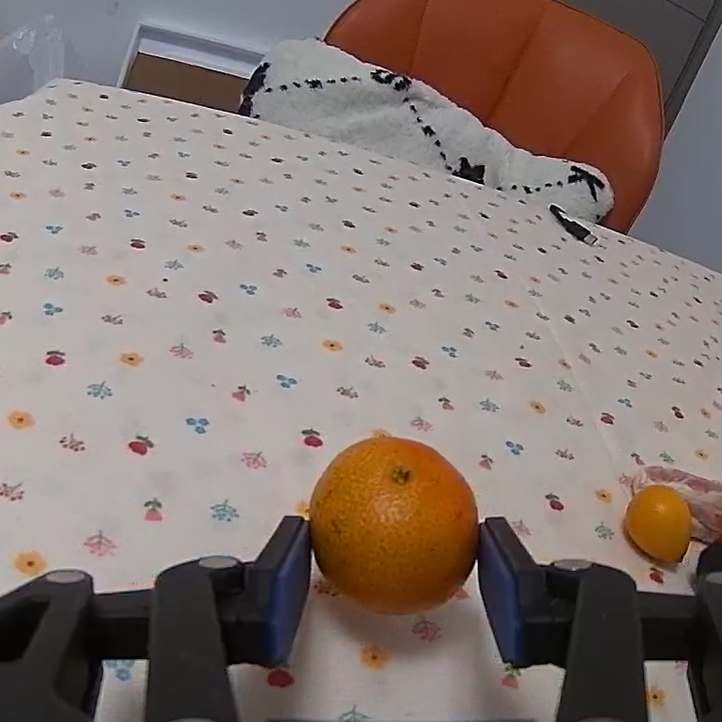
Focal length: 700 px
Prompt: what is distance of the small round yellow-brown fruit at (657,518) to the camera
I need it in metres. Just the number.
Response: 0.229

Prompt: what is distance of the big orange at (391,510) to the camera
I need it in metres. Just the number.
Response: 0.144

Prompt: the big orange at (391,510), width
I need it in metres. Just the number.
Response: 0.036

